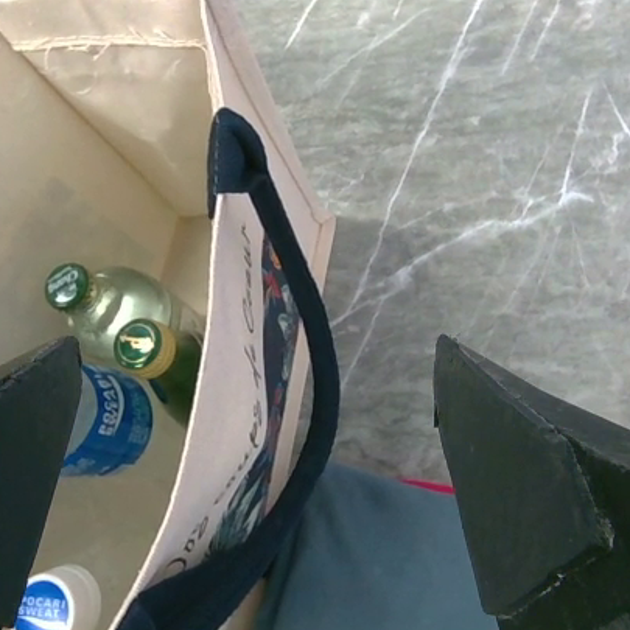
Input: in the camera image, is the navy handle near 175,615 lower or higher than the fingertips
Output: Lower
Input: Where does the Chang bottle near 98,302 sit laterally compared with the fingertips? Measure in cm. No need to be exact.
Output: Left by 9 cm
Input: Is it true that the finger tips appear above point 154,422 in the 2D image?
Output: Yes
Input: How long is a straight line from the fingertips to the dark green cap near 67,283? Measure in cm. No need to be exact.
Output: 21 cm
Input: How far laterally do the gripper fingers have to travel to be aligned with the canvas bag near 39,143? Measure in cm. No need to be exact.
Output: Left by 14 cm
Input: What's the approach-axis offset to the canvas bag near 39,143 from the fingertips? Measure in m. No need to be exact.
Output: 0.21 m
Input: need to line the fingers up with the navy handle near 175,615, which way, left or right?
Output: Left
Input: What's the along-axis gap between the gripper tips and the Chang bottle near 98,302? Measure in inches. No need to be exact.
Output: 5 in
